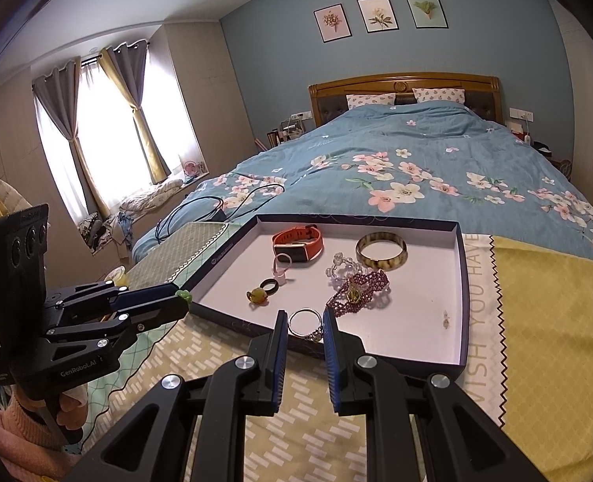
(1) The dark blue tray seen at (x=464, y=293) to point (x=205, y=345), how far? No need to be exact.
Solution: Roughly 26 cm.
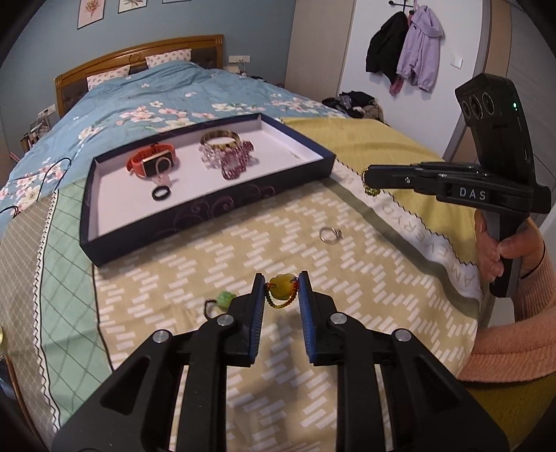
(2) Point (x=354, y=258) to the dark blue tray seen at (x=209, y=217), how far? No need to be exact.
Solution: Roughly 14 cm.
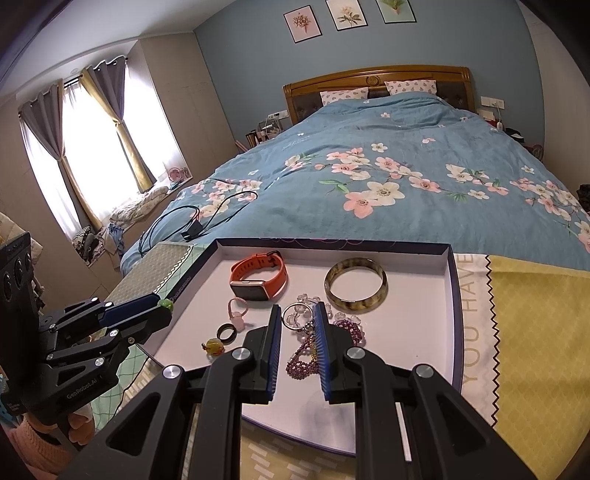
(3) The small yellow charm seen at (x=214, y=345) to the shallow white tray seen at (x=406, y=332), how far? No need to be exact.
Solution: Roughly 17 cm.
